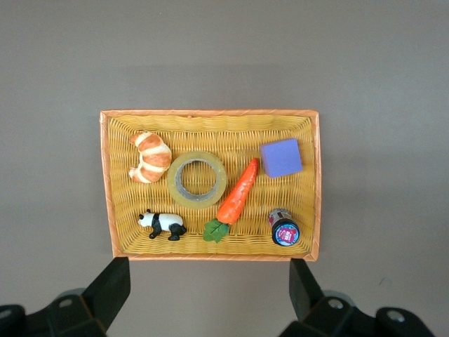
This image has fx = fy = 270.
Gust hitting the croissant on its centre-facing side: would it move left or right in the photo?
A. right B. left
B. left
Compared with panning left, does panning the camera right carry more or less chance of the croissant blocking the middle of the view?
A. more B. less
B. less
